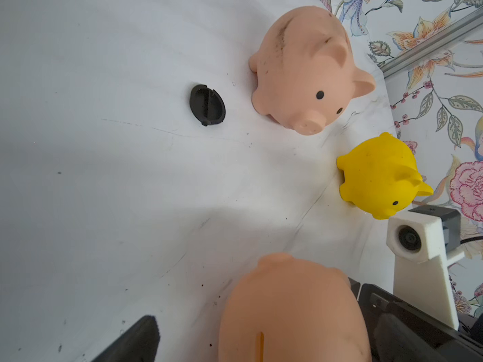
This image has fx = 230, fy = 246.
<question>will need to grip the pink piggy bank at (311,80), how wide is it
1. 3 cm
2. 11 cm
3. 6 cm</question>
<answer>2</answer>
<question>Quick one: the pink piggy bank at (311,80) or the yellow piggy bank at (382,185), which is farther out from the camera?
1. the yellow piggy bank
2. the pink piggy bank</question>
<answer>1</answer>
